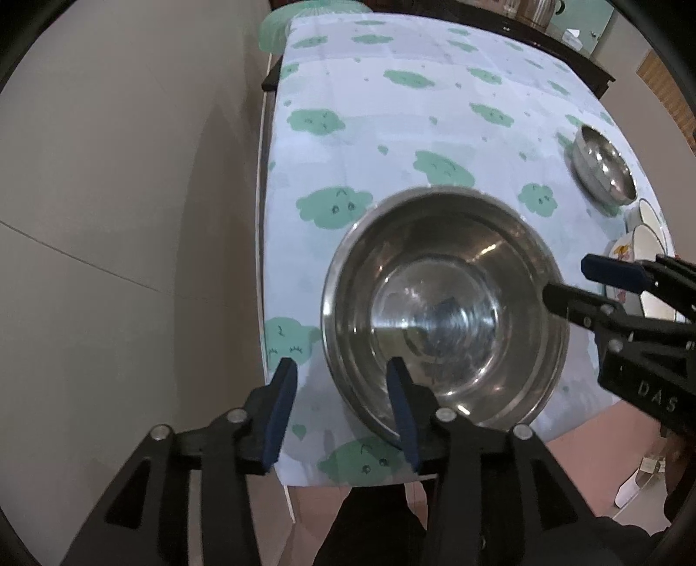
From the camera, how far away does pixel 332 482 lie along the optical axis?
0.18 m

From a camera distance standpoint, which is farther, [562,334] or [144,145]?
[144,145]

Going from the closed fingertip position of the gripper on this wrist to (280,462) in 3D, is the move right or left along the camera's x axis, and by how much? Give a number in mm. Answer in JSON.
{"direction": "left", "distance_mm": 51}

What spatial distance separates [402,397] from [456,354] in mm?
127

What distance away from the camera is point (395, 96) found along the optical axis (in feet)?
0.85

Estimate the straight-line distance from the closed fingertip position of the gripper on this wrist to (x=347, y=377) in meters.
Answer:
0.01

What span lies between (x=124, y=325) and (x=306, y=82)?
1.389ft

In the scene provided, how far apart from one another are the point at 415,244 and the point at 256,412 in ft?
0.53

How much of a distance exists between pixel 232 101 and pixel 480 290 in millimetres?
983

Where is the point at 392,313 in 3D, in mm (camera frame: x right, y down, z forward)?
(40, 12, 203)

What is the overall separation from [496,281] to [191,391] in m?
0.51

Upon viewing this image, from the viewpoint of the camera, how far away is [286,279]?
22.1cm

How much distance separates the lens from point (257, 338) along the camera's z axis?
82.2cm

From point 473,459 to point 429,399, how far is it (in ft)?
0.10

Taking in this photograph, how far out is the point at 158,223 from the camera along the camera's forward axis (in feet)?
1.24

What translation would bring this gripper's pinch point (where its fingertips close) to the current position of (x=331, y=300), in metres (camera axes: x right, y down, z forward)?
(-0.005, -0.033, 0.021)

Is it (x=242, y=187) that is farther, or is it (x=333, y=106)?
(x=242, y=187)

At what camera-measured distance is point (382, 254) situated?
0.602 feet

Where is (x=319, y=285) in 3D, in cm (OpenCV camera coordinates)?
(-1.8, -1.0, 21.7)

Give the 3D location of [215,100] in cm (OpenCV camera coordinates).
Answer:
(-37.5, -58.8, 56.4)

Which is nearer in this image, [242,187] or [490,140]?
[490,140]

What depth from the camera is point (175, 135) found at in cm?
40.7

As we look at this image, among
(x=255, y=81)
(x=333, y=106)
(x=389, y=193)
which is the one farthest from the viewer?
(x=255, y=81)

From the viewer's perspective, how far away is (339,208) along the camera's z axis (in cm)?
23.0

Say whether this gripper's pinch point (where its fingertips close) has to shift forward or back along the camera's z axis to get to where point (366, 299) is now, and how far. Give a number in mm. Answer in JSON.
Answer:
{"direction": "forward", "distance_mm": 59}

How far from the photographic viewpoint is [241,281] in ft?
2.46

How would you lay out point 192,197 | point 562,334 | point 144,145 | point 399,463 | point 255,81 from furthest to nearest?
point 255,81, point 192,197, point 144,145, point 399,463, point 562,334
